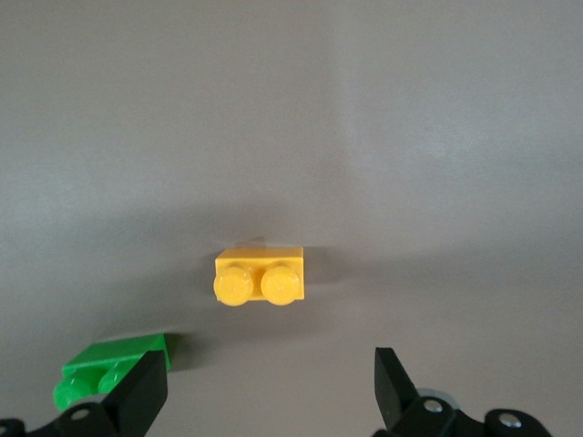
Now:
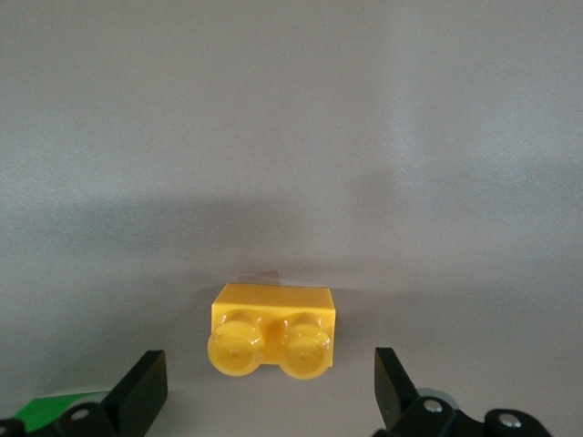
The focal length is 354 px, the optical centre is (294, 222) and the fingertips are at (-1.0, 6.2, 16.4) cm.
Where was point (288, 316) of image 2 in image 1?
[269, 264]
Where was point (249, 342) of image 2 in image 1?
[242, 282]
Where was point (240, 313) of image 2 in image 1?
[235, 264]
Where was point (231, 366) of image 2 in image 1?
[230, 298]
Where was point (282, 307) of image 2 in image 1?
[265, 258]
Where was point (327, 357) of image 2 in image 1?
[298, 290]
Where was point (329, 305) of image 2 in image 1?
[299, 255]
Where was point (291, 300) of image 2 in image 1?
[273, 254]
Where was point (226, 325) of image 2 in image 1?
[225, 271]
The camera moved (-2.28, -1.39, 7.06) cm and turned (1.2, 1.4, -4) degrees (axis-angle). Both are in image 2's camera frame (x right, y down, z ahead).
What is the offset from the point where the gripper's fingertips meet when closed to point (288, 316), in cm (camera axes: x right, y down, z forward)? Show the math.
Match in image 1: (269, 264)
Lens distortion: small
Corrected for the turn = (269, 264) rotated by (-1.2, -1.4, 4) degrees = (257, 269)
Shift in y = 269 - 316 = -47 px
Pixels from centre = 269 - 222 = 47 px
Depth = (focal length * move down - pixels from centre * move ahead) / shift = (354 * (-1.39) - 47 * 7.06) / (-47) = (-492.06 - 331.82) / (-47) = -823.88 / (-47) = 17.5 cm
Right of the camera = (x - centre x) * depth / focal length = (288 - 294) * 17.5 / 354 = -0.3 cm
Down from the camera = (y - centre y) * depth / focal length = (316 - 222) * 17.5 / 354 = 4.6 cm
Offset = (right, down, depth) - fingertips = (-0.3, 4.6, 17.5) - (-1.0, 6.2, 16.4) = (0.7, -1.6, 1.1) cm
Would closing now pinch that exact spot? maybe
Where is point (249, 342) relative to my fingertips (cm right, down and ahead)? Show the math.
Match in image 1: (242, 282)
Lens distortion: small
Corrected for the turn = (242, 282) rotated by (-1.2, -1.4, 4) degrees = (229, 286)
Shift in y = 286 - 342 = -56 px
Pixels from centre = 286 - 222 = 64 px
Depth = (focal length * move down - pixels from centre * move ahead) / shift = (354 * (-1.39) - 64 * 7.06) / (-56) = (-492.06 - 451.84) / (-56) = -943.9 / (-56) = 16.9 cm
Right of the camera = (x - centre x) * depth / focal length = (249 - 294) * 16.9 / 354 = -2.1 cm
Down from the camera = (y - centre y) * depth / focal length = (342 - 222) * 16.9 / 354 = 5.7 cm
Offset = (right, down, depth) - fingertips = (-2.1, 5.7, 16.9) - (-1.0, 6.2, 16.4) = (-1.1, -0.5, 0.5) cm
Would closing now pinch that exact spot? maybe
